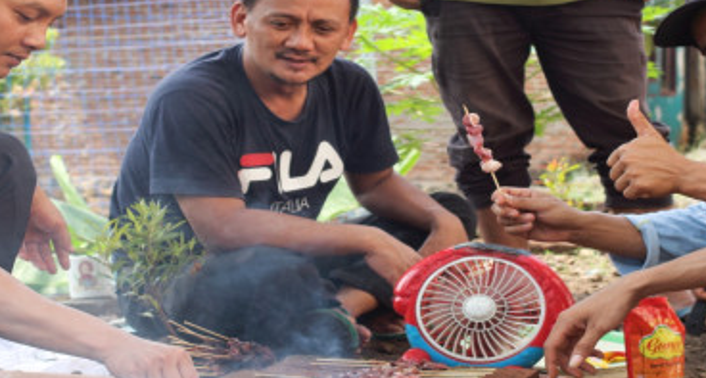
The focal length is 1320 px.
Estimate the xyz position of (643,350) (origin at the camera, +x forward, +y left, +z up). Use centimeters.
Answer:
(417, -92, -51)

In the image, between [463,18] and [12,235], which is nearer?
[12,235]

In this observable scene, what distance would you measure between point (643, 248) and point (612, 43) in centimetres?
105

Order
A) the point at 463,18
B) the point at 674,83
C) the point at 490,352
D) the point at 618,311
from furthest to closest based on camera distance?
the point at 674,83 > the point at 463,18 > the point at 490,352 > the point at 618,311

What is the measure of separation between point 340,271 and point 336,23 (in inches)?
42.7

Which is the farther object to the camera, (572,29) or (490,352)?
(572,29)

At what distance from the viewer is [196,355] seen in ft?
15.4

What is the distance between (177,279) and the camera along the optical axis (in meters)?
4.75

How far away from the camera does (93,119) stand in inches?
452

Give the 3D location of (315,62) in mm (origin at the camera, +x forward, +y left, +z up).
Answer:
(4996, 142, 482)

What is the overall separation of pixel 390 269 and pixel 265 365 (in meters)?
0.56

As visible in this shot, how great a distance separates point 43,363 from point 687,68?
47.9 feet

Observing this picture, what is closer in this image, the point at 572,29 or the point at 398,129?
the point at 572,29

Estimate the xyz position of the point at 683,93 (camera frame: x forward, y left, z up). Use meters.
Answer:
(18.29, -4.59, 1.33)

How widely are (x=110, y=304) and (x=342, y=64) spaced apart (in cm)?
172

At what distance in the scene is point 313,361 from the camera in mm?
4213

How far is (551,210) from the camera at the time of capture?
13.8 ft

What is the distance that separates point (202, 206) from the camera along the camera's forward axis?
4.81 metres

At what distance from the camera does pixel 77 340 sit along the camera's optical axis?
128 inches

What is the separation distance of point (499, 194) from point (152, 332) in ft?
5.12

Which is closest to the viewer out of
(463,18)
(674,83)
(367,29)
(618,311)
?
(618,311)

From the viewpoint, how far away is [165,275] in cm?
476

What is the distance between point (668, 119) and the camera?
62.6 feet
